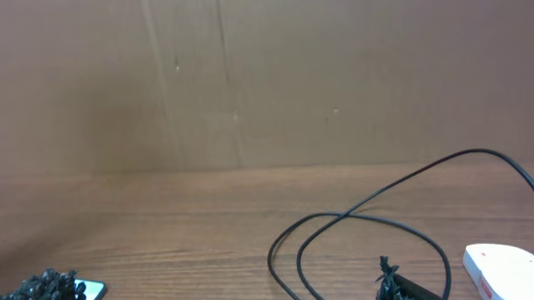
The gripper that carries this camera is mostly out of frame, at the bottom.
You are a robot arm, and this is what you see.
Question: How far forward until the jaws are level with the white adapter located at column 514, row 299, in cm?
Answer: Approx. 12.7 centimetres.

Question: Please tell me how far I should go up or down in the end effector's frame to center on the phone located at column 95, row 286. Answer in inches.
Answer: 9.5 inches down.

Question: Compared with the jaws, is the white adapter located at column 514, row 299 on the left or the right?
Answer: Right.

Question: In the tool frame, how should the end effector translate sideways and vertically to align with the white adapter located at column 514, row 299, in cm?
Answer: 24.3 centimetres right; 13.7 centimetres down.

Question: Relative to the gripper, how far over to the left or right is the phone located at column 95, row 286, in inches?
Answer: 7.0 inches left.

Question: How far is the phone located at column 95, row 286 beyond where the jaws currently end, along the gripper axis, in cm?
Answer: Approx. 24.6 centimetres.

